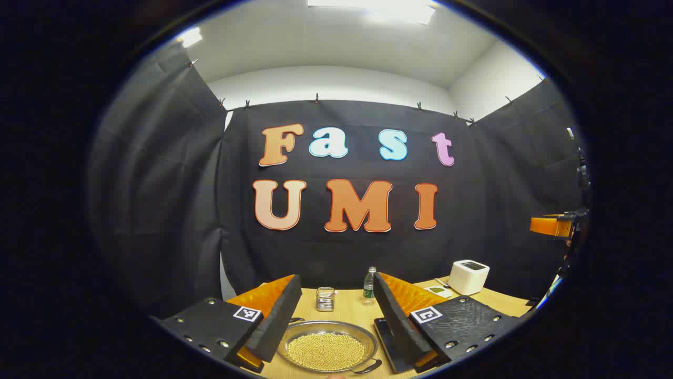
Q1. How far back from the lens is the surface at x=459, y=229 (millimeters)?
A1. 834 mm

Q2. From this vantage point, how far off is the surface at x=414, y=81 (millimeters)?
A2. 1228 mm

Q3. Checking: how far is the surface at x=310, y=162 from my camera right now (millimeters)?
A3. 914 mm

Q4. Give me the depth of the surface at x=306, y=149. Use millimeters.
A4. 919 mm

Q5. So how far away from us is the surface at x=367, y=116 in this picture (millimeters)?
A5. 942 mm

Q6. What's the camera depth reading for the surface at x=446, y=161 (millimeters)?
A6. 913 mm

